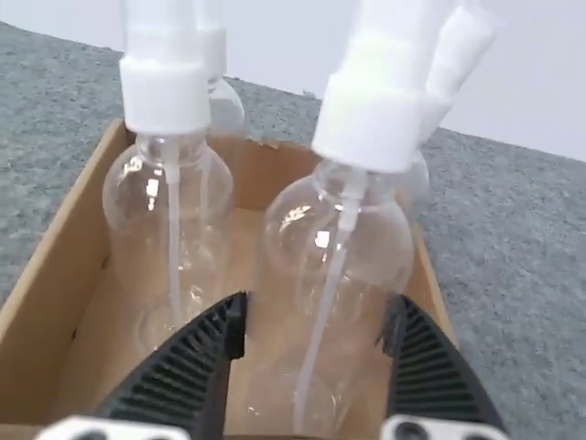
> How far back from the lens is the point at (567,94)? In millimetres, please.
368
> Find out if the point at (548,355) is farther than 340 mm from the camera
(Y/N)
N
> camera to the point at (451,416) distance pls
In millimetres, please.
80
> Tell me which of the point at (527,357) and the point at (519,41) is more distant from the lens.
point at (519,41)
